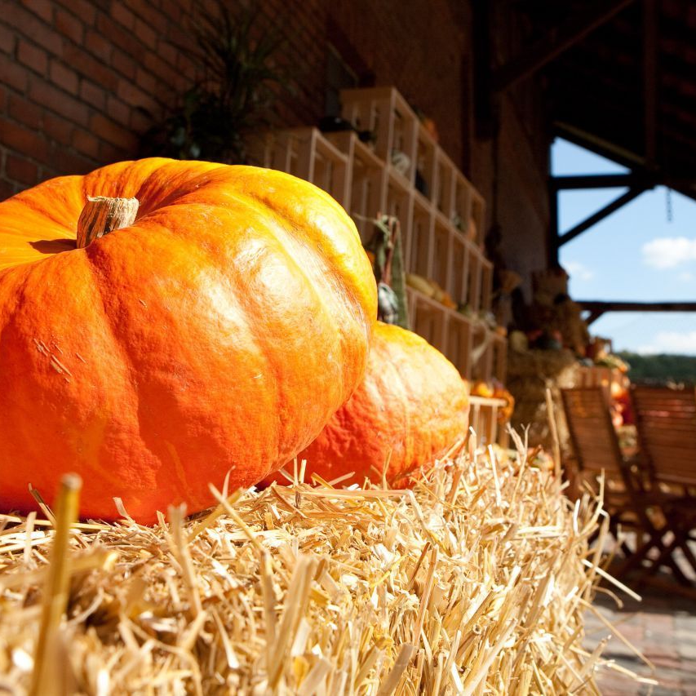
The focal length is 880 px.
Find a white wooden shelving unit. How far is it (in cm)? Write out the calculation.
Pixel: (417, 212)
Edge pixels: (342, 93), (502, 375)
Size in the image = √((502 - 342)² + (375 - 93)²) = 324 px
True size ≈ 167.7 cm
Distance = focal length · true size / size in the image = 880 · 167.7 / 324 = 455.5 cm
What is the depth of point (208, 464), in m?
1.259
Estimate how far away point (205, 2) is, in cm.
318.0
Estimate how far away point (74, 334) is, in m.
1.220
